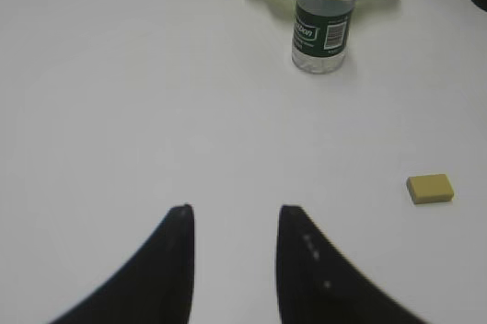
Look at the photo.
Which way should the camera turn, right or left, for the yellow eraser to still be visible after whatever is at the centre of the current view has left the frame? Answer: right
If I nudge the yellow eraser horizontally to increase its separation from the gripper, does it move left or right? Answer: right
